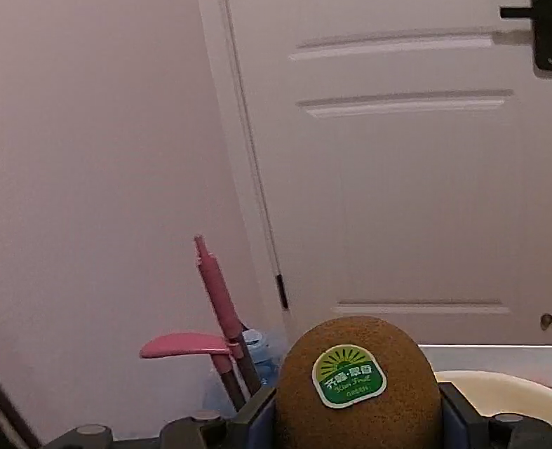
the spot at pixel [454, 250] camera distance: 1.26 m.
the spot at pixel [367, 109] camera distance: 1.18 m.
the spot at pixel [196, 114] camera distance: 1.18 m.
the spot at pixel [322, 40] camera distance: 1.14 m.
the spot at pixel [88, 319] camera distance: 0.82 m.
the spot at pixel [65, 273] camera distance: 0.78 m.
